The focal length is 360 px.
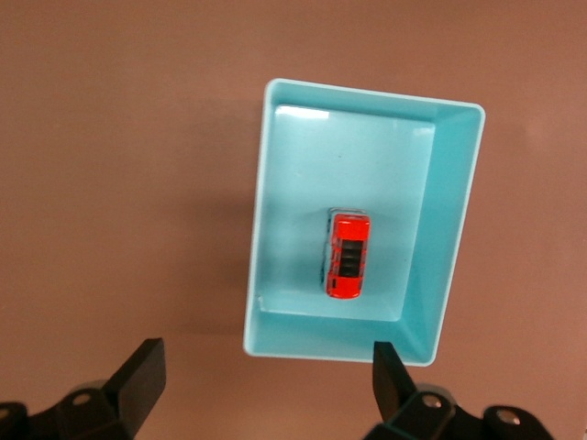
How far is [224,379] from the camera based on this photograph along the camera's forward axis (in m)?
0.54

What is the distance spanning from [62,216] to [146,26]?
0.902 feet

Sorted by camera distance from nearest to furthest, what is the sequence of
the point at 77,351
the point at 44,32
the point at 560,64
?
1. the point at 44,32
2. the point at 560,64
3. the point at 77,351

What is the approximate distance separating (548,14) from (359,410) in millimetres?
629

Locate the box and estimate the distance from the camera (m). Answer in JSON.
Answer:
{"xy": [442, 237], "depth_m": 0.435}

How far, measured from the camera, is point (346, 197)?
496 mm

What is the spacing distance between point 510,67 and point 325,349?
17.64 inches

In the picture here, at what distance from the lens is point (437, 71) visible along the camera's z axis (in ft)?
1.54

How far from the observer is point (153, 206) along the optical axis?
0.48m

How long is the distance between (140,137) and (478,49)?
0.46 metres

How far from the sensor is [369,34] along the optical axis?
0.46 meters

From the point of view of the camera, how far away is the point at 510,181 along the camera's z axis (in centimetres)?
50.6

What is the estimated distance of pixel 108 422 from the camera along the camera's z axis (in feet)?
0.32

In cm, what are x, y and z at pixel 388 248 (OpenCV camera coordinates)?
(13.4, 4.0, 51.2)

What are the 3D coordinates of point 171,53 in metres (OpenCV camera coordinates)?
(-0.157, -0.213, 0.447)

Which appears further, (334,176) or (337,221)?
(334,176)

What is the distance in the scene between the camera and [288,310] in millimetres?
525

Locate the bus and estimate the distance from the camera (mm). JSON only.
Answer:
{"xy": [348, 255], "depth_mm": 451}

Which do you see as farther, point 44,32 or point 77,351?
point 77,351
